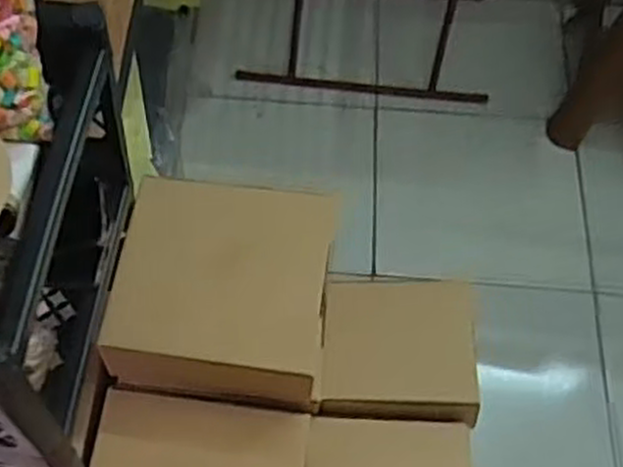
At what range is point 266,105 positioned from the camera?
1804 millimetres

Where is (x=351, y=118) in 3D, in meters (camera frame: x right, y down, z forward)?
(0.079, -0.246, 1.756)

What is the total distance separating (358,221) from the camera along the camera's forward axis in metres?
1.64

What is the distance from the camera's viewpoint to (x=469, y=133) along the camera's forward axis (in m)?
1.62

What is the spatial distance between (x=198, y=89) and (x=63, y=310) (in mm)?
1109

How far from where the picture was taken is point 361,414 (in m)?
0.80

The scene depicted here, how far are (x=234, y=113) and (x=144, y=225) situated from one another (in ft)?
3.37

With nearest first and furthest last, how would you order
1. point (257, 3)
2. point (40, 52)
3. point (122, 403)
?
1. point (40, 52)
2. point (122, 403)
3. point (257, 3)

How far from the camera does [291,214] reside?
79.9cm

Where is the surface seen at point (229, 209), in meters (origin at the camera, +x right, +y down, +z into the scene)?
(-0.087, -0.024, 0.806)

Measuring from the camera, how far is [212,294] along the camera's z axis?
790 mm

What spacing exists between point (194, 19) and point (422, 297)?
3.869 ft

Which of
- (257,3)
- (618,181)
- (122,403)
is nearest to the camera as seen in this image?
(122,403)

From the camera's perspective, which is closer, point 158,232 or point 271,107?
point 158,232

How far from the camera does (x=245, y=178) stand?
1743 millimetres

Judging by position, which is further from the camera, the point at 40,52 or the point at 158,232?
the point at 158,232

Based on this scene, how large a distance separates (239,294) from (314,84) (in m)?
1.09

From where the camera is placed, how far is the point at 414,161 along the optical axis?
5.266 ft

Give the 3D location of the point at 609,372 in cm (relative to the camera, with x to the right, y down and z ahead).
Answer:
(56.5, 27.2, 155.8)

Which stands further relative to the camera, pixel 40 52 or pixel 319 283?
pixel 319 283

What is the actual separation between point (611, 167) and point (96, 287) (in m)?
1.30

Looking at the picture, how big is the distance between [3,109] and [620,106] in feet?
4.72

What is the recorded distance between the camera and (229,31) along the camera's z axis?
1.80 meters
